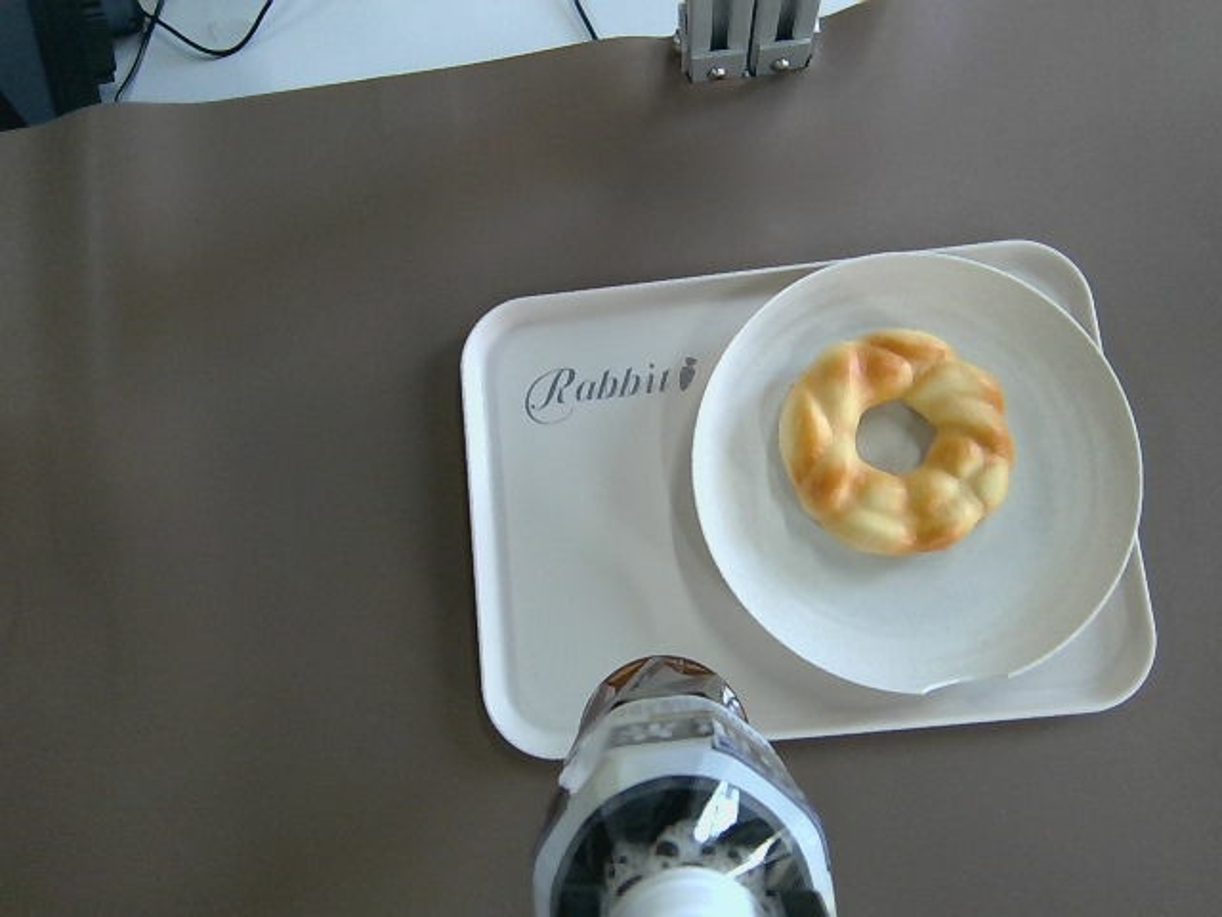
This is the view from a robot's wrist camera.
Q: As seen in the frame, should the tray at pixel (583,383) be carried up or down to reach the plate at pixel (978,610)?
A: down
Q: Which way across the photo must the plate at pixel (978,610) be dragged so that it reaches the tray at pixel (583,383)? Answer right or left.
A: left
Q: Can you confirm whether the plate at pixel (978,610) is narrower than 50 cm?
A: yes
